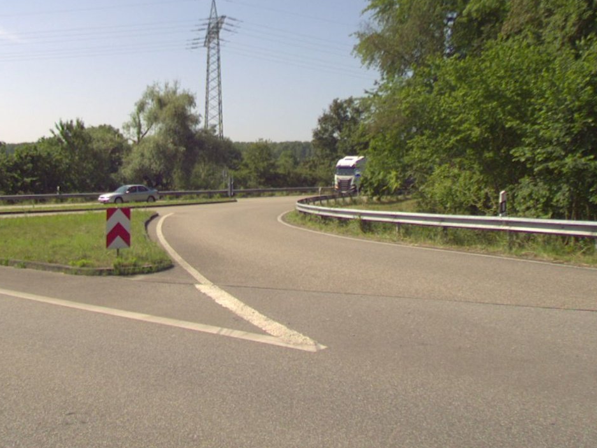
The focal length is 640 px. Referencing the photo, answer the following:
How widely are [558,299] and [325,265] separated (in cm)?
440

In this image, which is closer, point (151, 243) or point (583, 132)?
point (151, 243)

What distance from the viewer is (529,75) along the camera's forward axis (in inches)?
908

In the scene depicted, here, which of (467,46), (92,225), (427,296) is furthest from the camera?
(467,46)

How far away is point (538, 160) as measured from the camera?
24.1m

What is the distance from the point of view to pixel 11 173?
53.4 m

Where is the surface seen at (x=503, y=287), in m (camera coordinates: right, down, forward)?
(2.94, 0.88, 9.99)

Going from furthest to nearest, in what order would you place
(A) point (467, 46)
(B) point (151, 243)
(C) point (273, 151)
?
(C) point (273, 151) → (A) point (467, 46) → (B) point (151, 243)

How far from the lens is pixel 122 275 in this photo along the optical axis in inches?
431

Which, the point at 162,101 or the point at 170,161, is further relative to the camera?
the point at 162,101

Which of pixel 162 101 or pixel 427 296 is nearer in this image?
pixel 427 296

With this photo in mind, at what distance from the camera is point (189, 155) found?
63788 millimetres

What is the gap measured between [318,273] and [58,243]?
295 inches

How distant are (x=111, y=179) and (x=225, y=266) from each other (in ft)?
167

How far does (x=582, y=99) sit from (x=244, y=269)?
12270mm

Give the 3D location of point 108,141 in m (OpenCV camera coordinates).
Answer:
(-19.75, -8.26, 63.84)

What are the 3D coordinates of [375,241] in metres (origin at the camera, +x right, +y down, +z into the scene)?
(2.07, 0.45, 18.38)

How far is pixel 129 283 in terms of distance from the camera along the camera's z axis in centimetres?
993

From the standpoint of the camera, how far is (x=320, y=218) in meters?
24.0

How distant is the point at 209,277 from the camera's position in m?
10.7

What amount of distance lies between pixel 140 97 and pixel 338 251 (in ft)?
193

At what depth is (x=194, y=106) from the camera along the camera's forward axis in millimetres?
68301

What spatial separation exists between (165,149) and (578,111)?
45.5 m
